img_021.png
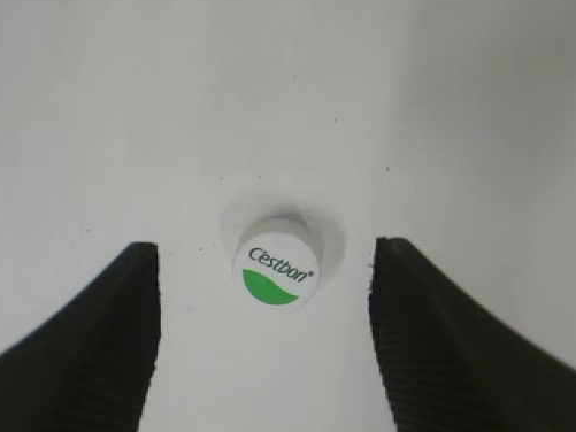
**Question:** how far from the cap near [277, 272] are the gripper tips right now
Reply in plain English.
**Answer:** That's about 35 millimetres.

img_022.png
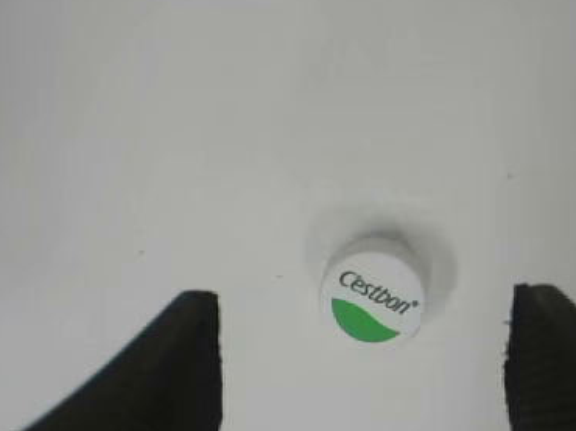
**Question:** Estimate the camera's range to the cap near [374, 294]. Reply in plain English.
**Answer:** Somewhere near 175 millimetres.

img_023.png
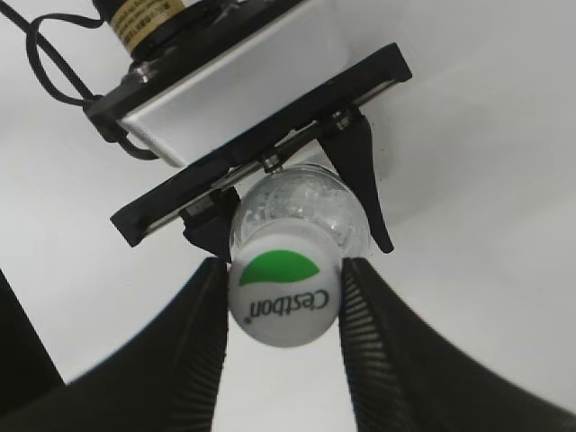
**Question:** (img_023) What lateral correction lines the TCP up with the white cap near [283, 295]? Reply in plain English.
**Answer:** Just about 1 millimetre to the left.

